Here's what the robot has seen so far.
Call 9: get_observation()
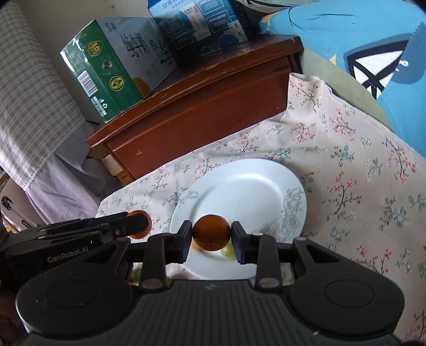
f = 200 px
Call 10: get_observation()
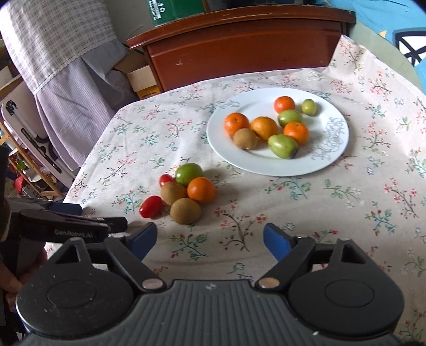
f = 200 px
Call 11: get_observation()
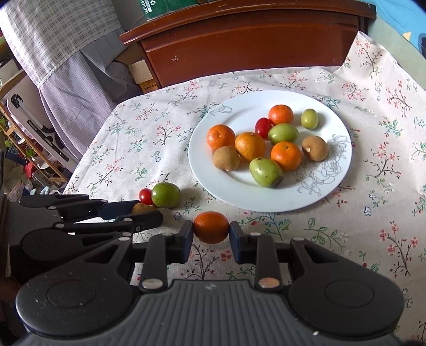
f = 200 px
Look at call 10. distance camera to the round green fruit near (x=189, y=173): 22.4 cm
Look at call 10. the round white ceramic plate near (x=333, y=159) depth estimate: 19.5 cm
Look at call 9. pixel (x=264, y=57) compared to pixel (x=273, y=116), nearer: pixel (x=264, y=57)
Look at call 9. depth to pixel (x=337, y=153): 26.1 cm
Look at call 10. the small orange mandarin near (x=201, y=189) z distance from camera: 20.4 cm
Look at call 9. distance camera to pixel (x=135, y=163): 44.9 cm
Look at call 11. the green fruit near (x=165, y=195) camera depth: 21.2 cm
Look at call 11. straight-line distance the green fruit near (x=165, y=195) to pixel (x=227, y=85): 23.9 cm
